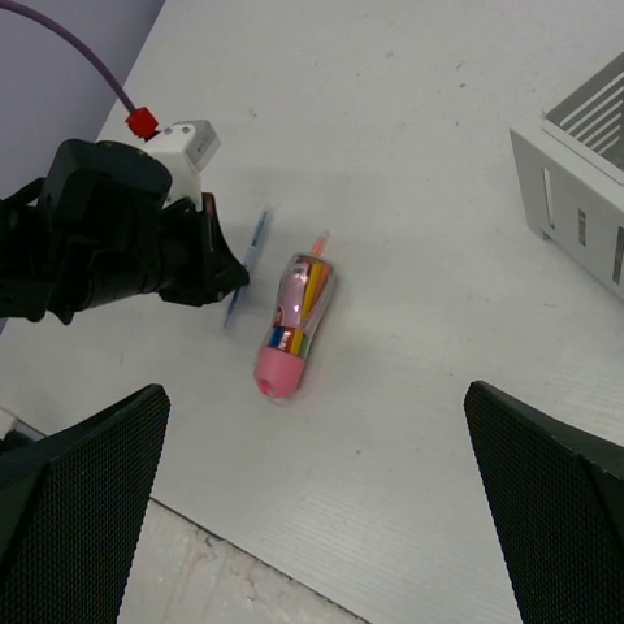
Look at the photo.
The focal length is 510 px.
Counting only the direction the gripper points, the white slatted container @ [623, 195] is ahead of the jaw tips by 5.8 inches.
Aligning the TCP with the pink cylinder @ [295, 326] requires a shift to the left.
Depth-wise, along the approach, the pink cylinder @ [295, 326] lies in front of the fingers by 8.1 inches.
